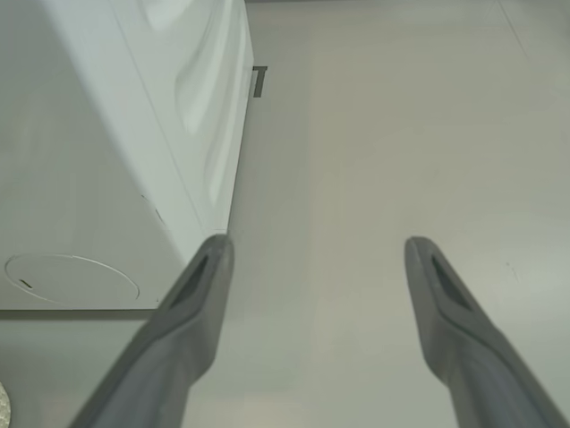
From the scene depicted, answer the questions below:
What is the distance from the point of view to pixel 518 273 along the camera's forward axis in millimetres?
412

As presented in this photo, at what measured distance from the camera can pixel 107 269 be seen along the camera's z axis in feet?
1.10

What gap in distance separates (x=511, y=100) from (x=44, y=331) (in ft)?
1.97

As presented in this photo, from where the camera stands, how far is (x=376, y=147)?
0.53 meters

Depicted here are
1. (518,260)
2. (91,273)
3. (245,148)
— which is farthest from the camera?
(245,148)

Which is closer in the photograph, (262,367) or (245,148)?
(262,367)

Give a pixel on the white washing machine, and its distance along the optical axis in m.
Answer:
(131,66), 0.237 m

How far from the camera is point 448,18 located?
69.9 centimetres

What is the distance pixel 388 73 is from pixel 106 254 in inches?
18.34

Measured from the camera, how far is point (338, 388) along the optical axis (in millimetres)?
363

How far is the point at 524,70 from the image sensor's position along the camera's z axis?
60.1cm

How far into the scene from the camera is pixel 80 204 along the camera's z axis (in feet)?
0.89

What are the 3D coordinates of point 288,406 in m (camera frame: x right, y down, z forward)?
(0.003, 0.154, 0.358)

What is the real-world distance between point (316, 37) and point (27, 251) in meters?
0.54

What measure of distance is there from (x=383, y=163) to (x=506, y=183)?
13.6 cm

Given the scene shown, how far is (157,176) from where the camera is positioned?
27.3cm

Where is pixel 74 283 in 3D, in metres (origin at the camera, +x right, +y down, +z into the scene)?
(-0.165, 0.055, 0.355)
